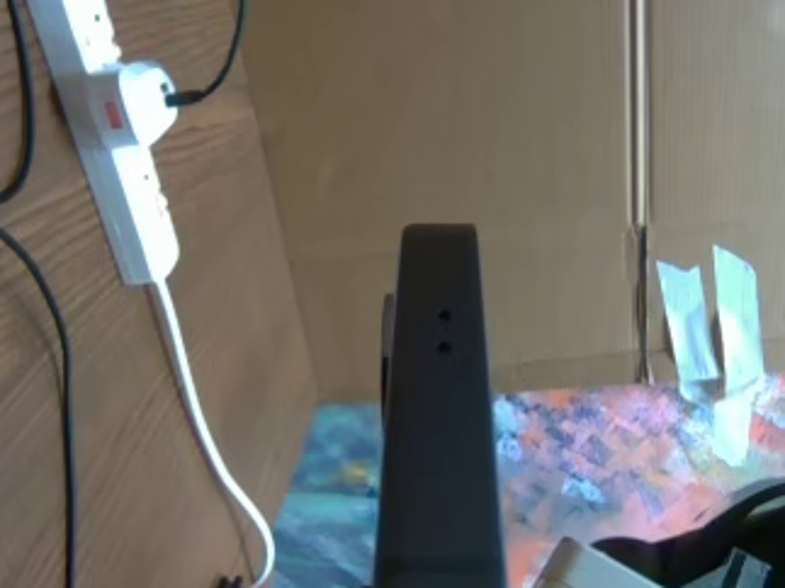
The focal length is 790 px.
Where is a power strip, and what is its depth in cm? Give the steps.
Pixel: (113, 91)
Edge pixels: (73, 140), (172, 106)
Size in pixels = sqrt((172 - 73)^2 + (140 - 106)^2) = 105 px
Actual size ≈ 6.8 cm
Distance from the camera = focal length * actual size / size in pixels = 790 * 6.8 / 105 = 51.2 cm
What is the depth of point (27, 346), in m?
0.457
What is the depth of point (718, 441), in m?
1.063
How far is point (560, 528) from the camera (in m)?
1.150
